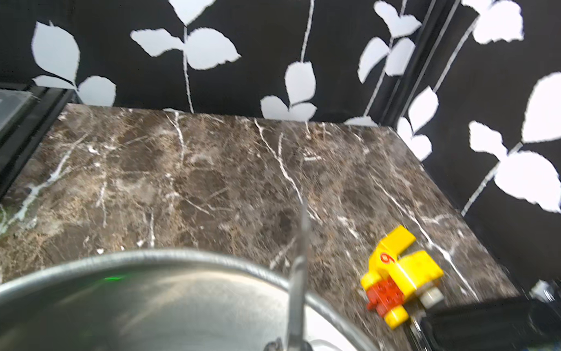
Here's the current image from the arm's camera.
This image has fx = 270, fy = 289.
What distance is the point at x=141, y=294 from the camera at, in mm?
Approx. 163 mm.
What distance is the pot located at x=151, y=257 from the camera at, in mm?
Approx. 149 mm.
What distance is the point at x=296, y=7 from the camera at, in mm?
Approx. 553 mm.
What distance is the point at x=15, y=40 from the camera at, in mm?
Approx. 503 mm.
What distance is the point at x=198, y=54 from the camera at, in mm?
Approx. 571 mm.
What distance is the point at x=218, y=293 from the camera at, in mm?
Approx. 168 mm.
